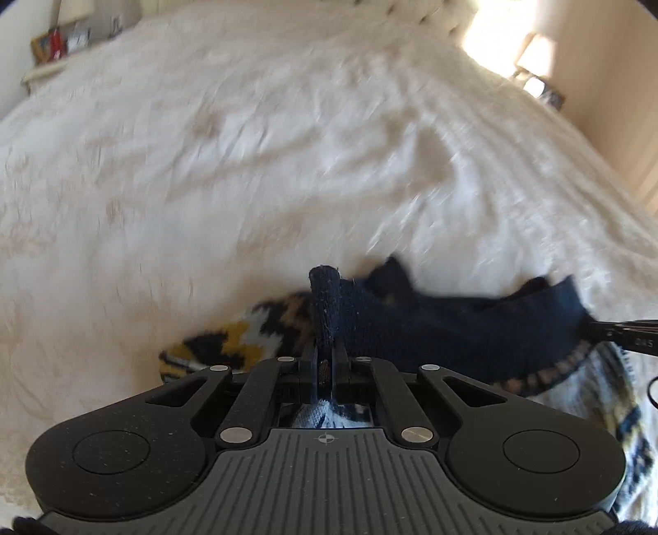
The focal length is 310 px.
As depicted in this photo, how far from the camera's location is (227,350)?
16.3cm

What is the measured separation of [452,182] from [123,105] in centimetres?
44.8

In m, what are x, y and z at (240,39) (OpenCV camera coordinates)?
(-0.217, -0.595, 0.583)

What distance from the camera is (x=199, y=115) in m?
0.32

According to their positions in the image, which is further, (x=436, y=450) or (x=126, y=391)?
(x=126, y=391)

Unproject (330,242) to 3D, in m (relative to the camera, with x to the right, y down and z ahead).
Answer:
(0.003, -0.025, 0.231)

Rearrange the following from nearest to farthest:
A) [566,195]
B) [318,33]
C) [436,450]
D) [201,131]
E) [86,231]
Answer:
[436,450] < [86,231] < [201,131] < [566,195] < [318,33]

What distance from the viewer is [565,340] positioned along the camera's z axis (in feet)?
0.69

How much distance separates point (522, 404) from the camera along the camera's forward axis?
6.4cm

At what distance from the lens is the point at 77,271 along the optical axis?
0.552 ft

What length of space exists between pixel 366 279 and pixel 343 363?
11.6cm

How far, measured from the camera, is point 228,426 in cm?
6.3

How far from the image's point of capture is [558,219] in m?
0.35

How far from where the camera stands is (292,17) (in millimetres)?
751

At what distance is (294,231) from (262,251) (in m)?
0.03

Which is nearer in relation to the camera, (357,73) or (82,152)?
(82,152)

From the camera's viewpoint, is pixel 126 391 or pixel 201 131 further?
pixel 201 131

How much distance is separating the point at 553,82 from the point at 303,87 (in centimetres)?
178.9

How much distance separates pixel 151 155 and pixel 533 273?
1.341 feet

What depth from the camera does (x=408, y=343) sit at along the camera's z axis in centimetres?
17.3

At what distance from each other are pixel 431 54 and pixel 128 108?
3.260ft

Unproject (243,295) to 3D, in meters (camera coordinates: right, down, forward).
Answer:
(-0.053, 0.013, 0.190)

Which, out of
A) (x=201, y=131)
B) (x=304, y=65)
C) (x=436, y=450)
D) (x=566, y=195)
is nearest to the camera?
(x=436, y=450)
